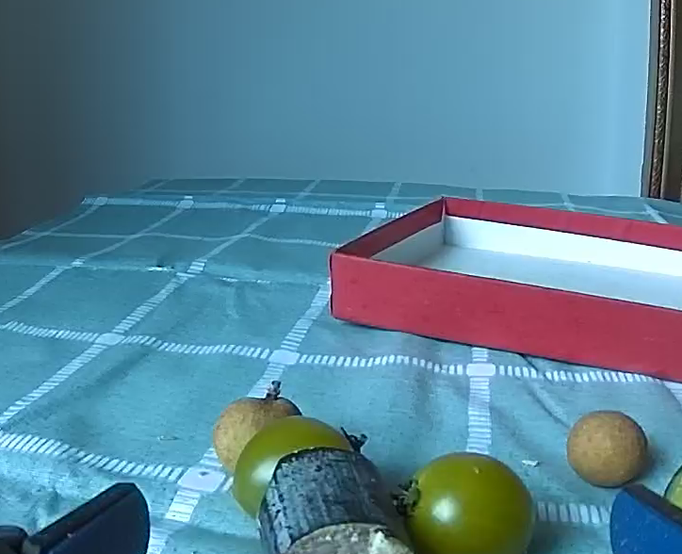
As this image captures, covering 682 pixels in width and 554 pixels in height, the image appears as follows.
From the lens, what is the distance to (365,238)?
386mm

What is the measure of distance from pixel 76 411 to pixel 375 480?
0.476 ft

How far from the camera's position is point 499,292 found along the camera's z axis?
310 millimetres

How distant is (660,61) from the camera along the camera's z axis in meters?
0.879

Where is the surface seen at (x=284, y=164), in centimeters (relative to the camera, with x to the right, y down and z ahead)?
(-8.0, -15.6, 96.5)

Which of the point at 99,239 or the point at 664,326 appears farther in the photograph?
the point at 99,239

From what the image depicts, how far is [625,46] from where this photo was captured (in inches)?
37.10

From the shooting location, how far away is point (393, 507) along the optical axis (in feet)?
0.545

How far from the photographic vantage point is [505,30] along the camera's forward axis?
936mm

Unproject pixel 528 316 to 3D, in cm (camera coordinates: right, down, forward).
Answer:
(8.4, 1.7, 30.7)

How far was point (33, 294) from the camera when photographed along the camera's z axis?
0.398m

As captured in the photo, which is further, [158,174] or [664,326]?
[158,174]

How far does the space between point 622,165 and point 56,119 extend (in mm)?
823

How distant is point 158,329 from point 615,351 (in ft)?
0.728

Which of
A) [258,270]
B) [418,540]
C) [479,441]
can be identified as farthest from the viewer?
[258,270]

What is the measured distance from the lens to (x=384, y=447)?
24.1 cm

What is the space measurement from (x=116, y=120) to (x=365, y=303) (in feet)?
2.326

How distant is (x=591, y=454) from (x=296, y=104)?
80.5cm

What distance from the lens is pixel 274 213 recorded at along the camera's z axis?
0.614 meters

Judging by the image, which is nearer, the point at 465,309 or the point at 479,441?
the point at 479,441

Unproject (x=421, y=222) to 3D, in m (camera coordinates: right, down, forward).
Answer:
(0.053, -0.036, 0.465)

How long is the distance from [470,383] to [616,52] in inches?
33.15

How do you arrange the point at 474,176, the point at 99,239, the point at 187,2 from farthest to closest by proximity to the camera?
the point at 474,176 → the point at 187,2 → the point at 99,239
